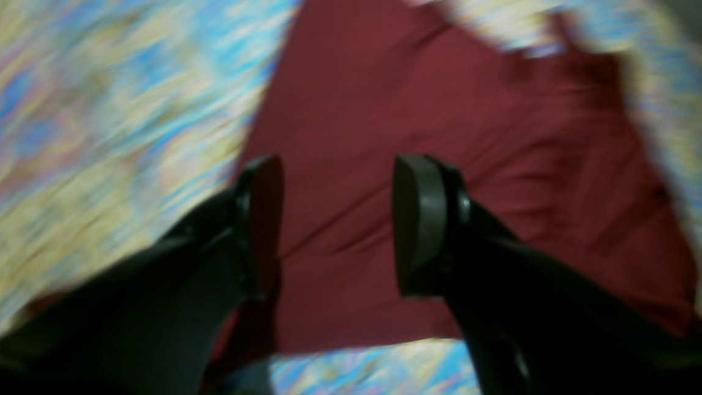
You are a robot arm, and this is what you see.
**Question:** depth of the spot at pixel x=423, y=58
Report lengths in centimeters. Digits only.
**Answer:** 35.0

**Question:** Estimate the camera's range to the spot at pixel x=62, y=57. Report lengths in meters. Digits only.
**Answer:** 0.217

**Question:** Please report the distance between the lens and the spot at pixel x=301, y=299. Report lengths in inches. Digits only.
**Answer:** 9.2

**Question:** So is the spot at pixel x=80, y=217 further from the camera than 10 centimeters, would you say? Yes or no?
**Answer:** Yes.

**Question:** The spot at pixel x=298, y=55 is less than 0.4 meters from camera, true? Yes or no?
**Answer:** Yes.

